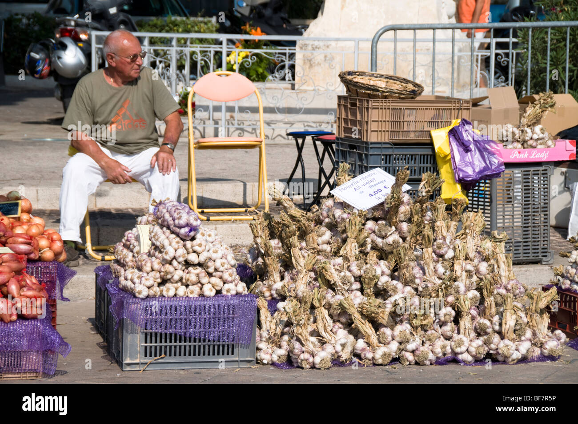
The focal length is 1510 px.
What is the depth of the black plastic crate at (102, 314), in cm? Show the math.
Edges: (96, 273), (107, 345)
True span ≈ 41.8 cm
Span in pixels = √((107 - 96)² + (345 - 273)²) = 73 px
Distance from the camera = focal length · true span / span in pixels = 1510 · 41.8 / 73 = 864.6 cm
